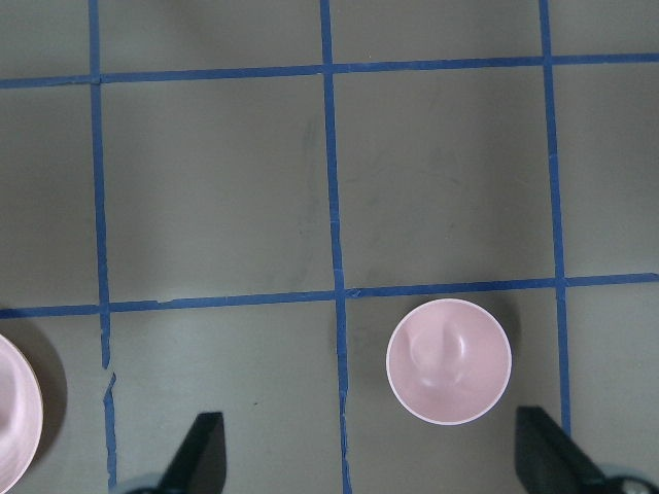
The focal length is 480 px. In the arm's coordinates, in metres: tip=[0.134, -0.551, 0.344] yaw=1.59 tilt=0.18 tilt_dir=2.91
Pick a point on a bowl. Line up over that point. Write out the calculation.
Bowl: at (449, 359)
Where the gripper would land: (333, 324)
Error right in the picture ≈ 0.122 m
Error up in the picture ≈ -0.039 m
Picture right, in the arm's axes = (cos(yaw), sin(yaw)) = (cos(1.59), sin(1.59)) = (-0.019, 1.000)
Picture up, in the arm's axes = (-sin(yaw), cos(yaw)) = (-1.000, -0.019)
Move = error right × picture right + error up × picture up = 0.122 × (-0.019, 1.000) + (-0.039) × (-1.000, -0.019) = (0.037, 0.123) m
Goal = tip + move = (0.134, -0.551) + (0.037, 0.123) = (0.171, -0.428) m
Distance to move = √(0.037² + 0.123²) = 0.128 m
Already lined up (within 0.02 m)? 0.128 ≥ 0.02, so no
